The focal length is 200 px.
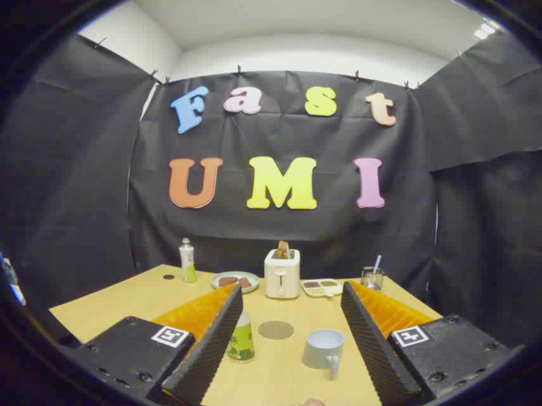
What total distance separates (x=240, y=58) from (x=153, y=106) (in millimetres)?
719

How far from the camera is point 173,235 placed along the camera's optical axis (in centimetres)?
100.2

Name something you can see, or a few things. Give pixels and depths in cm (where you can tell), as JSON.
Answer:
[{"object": "toaster", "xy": [283, 274], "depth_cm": 64.5}, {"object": "juice bottle", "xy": [241, 340], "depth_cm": 27.0}, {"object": "pale wooden desk", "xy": [137, 302]}, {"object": "cup", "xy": [324, 348], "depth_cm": 25.8}, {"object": "round coaster", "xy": [274, 330], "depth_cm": 42.9}]

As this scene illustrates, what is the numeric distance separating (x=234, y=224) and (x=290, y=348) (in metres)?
0.74

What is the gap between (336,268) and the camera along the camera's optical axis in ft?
3.12

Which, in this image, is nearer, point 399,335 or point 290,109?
point 399,335

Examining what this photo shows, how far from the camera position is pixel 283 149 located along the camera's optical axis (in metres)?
1.04

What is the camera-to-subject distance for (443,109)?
2.395 ft

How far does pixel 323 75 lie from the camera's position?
1052mm

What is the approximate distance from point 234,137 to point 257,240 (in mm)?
643

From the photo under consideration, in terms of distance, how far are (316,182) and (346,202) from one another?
192 millimetres

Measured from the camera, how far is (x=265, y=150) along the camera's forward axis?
1046 mm

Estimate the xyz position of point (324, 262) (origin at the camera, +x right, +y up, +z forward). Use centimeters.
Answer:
(26.4, -34.3, 95.8)

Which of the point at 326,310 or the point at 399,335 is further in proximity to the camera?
the point at 326,310

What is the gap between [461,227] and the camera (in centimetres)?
67.0

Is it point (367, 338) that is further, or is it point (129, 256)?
point (129, 256)

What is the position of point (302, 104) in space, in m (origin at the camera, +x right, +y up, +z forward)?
(0.168, 0.662, 1.049)

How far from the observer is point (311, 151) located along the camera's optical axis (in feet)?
3.37
